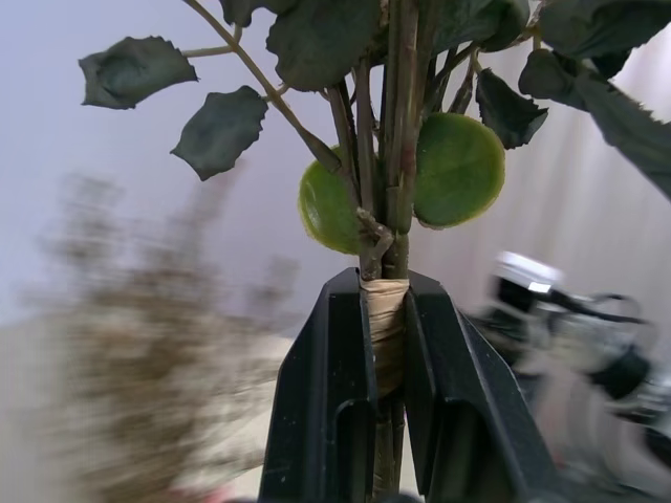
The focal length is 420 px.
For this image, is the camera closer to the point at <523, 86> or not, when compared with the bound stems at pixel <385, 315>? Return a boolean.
False

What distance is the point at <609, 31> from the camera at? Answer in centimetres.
8.1 centimetres.

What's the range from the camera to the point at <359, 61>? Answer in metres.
0.085 metres.

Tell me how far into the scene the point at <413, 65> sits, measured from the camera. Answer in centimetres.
7.9 centimetres.

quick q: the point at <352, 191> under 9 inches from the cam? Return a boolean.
True

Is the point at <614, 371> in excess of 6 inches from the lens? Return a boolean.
True

